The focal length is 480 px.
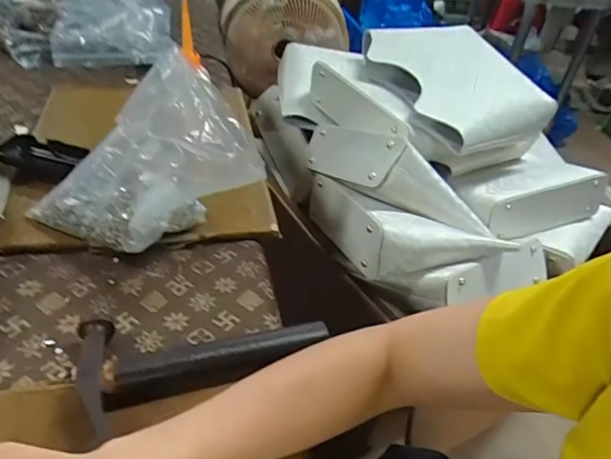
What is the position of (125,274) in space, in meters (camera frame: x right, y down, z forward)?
(-0.185, 0.046, 0.492)

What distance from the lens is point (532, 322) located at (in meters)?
0.274

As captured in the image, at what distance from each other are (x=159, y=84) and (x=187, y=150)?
0.351ft

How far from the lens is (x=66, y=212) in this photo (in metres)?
0.498

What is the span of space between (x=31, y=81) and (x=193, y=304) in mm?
582

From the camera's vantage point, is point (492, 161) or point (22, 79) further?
point (492, 161)

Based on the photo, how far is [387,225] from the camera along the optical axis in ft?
2.197

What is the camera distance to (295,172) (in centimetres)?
101.1

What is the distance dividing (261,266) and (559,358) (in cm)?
32.5

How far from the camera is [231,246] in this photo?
54.1 cm

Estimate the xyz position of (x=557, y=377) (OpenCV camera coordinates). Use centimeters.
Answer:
(13.9, 8.2, 26.5)

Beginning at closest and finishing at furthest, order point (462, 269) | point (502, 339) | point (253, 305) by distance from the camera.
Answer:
point (502, 339) < point (253, 305) < point (462, 269)

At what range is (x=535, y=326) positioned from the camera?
0.272 m

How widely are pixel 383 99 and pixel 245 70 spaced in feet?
1.716

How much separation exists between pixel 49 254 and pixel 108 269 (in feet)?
0.223

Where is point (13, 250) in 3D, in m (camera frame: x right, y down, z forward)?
(-0.305, 0.022, 0.500)

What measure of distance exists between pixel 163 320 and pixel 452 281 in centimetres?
41.0

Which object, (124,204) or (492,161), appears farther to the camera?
(492,161)

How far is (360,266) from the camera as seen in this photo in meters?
0.710

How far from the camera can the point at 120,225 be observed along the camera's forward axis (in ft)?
1.612

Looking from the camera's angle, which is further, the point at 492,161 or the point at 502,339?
the point at 492,161

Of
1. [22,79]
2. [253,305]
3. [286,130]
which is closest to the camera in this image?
[253,305]

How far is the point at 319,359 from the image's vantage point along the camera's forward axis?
360mm
